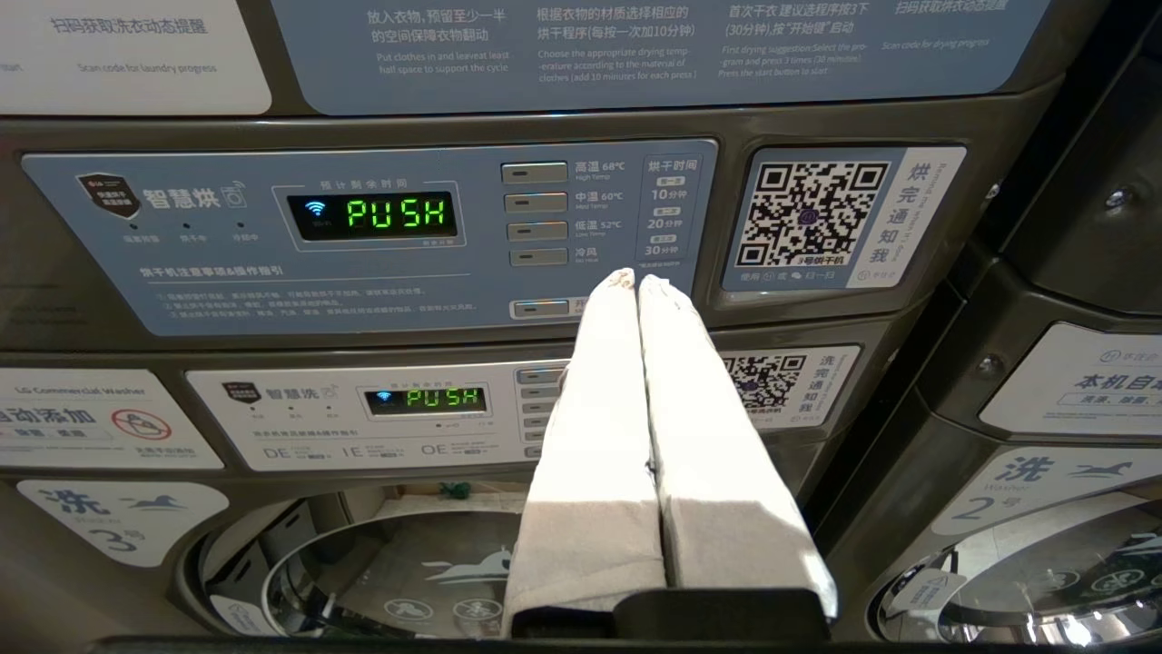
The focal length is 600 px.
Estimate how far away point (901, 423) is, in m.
0.505
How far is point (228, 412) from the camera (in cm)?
36.2
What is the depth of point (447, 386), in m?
0.351
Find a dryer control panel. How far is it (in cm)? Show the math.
Location: (363, 228)
Endpoints: (84, 245), (701, 232)
Size in the image = √((701 - 84)² + (245 - 232)²) = 617 px
Physical size ≈ 27.9 cm
Depth = focal length × physical size / size in the image = 600 × 27.9 / 617 = 27.1 cm
